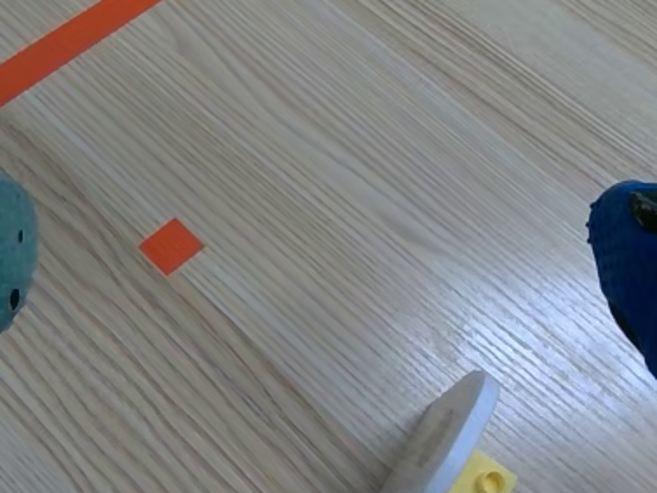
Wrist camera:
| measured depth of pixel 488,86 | 338 mm |
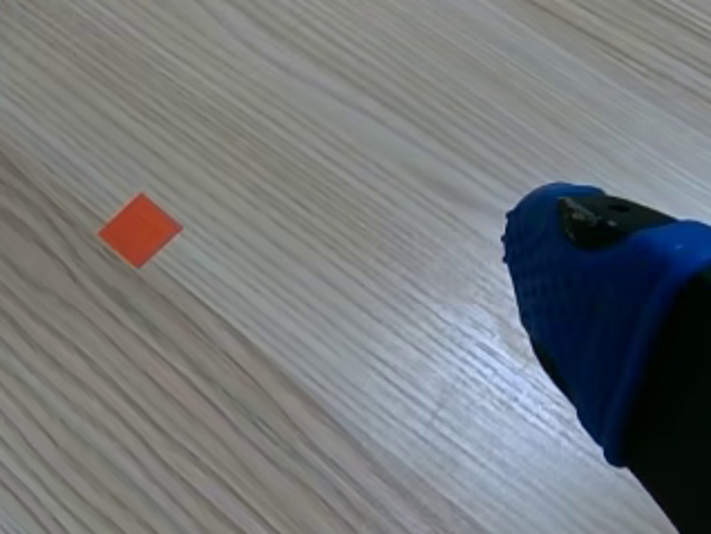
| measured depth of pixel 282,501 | 254 mm |
